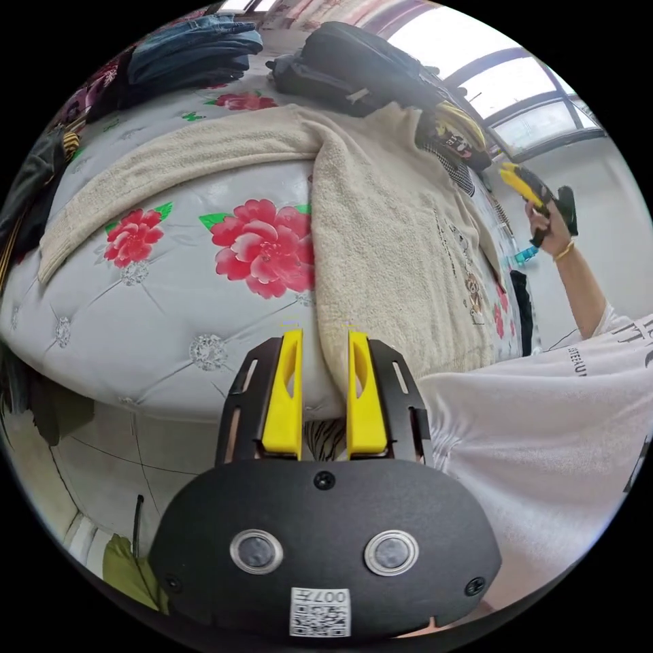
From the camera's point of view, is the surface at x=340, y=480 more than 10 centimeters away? No.
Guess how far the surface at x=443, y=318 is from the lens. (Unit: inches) 15.1 inches.
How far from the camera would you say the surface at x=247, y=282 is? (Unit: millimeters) 234 millimeters.
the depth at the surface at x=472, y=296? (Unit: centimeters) 48.4 centimeters.
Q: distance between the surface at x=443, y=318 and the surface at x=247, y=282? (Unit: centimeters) 39.3 centimeters.
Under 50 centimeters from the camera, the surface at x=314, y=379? Yes.
